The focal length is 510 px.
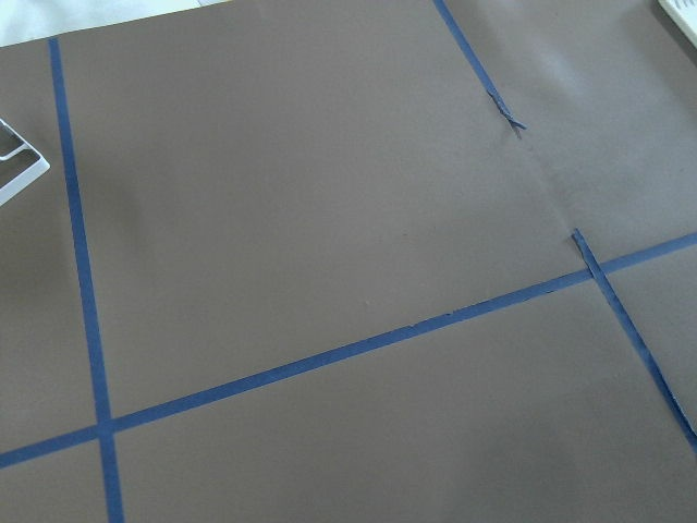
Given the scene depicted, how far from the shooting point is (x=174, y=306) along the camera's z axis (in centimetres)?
39.5

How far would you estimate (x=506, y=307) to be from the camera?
1.335 ft

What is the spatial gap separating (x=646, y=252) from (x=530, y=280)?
109 mm

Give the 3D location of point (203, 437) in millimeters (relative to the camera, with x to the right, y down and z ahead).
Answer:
(-103, 122, 356)

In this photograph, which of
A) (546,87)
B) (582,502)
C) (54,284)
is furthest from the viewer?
(546,87)

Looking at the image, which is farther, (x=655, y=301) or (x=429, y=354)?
(x=655, y=301)

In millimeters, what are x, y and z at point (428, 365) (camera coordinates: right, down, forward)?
(60, 77, 385)

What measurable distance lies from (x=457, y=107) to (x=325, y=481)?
0.35 meters

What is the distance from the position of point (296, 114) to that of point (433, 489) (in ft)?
1.12

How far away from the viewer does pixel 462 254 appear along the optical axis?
42.5 centimetres

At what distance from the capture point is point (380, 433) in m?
0.36

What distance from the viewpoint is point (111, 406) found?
362 mm

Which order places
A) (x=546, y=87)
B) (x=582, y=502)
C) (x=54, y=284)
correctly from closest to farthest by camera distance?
(x=582, y=502)
(x=54, y=284)
(x=546, y=87)

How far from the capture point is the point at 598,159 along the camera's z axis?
0.47 meters

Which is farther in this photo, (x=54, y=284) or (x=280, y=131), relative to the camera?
(x=280, y=131)

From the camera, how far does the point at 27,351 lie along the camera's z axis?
14.78 inches

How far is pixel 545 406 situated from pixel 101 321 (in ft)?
1.11

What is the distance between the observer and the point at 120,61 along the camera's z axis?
494 millimetres

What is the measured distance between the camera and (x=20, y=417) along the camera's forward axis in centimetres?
35.6

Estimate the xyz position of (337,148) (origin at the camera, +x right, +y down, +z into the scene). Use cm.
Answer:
(-1.1, -10.6, 46.4)

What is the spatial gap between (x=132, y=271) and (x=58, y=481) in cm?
15.6

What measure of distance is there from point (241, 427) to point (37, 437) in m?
0.14

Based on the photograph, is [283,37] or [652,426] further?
[283,37]
